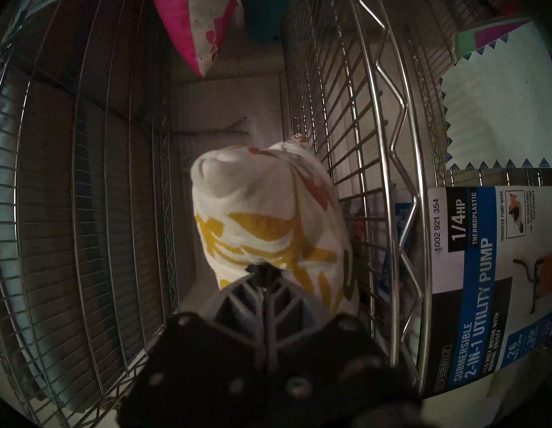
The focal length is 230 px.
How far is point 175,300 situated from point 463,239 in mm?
627

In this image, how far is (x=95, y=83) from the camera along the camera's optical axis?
0.33 metres

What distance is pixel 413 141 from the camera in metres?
0.14

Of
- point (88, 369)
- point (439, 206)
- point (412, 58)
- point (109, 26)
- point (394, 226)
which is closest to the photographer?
point (394, 226)

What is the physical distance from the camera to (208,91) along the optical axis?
2.361ft

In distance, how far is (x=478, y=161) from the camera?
0.39m

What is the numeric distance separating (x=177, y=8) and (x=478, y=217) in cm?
46.5

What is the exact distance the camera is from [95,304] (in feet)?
1.01

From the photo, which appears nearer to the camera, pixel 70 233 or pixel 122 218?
pixel 70 233

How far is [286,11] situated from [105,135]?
1.562ft

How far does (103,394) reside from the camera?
0.28 meters

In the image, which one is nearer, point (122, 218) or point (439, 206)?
point (439, 206)

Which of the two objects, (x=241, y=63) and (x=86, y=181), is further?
(x=241, y=63)

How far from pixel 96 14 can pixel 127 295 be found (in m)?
0.52

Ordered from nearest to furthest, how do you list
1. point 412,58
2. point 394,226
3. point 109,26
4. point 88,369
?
point 394,226, point 88,369, point 109,26, point 412,58

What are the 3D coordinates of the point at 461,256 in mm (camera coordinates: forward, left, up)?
(179, -158, -36)

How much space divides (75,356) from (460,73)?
81.9 cm

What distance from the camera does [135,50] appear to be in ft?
1.47

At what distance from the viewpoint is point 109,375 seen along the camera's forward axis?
0.31 m

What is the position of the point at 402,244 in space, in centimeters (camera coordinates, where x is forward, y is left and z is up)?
(13.9, -7.8, -1.8)

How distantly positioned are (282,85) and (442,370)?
80.7 cm

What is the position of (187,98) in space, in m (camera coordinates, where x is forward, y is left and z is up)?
(0.715, 0.290, 0.381)

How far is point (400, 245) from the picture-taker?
0.14m
